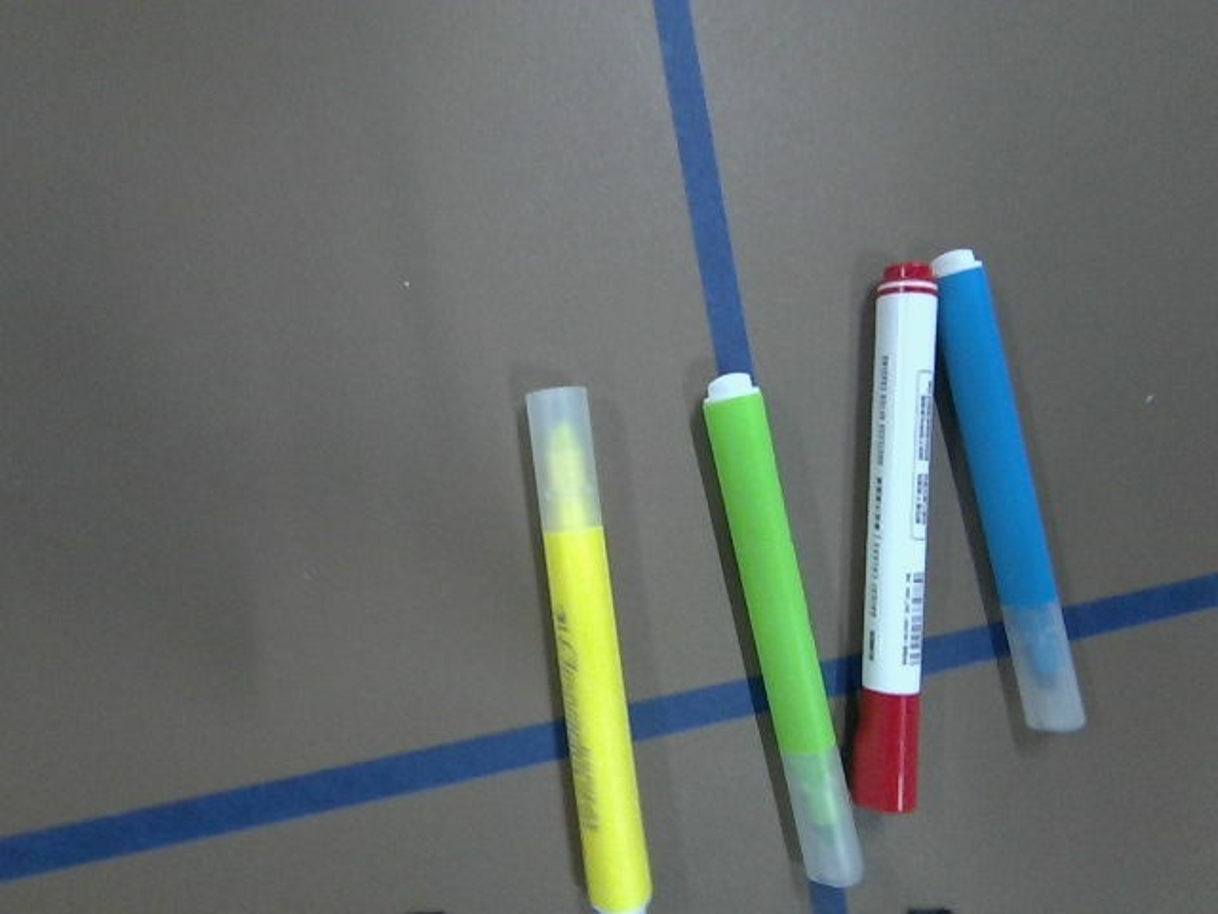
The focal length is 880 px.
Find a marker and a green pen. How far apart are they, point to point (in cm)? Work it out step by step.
Marker: pixel (615, 867), depth ≈ 21.5 cm
Green pen: pixel (733, 408), depth ≈ 22.4 cm
Difference across the image ≈ 11.6 cm
Depth difference = 22.4 − 21.5 = 0.9 cm
Distance = √(difference across the image² + depth difference²) = √(11.6² + 0.9²) = 11.6 cm
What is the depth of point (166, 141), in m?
0.212
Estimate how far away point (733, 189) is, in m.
0.239
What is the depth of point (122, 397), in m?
0.209
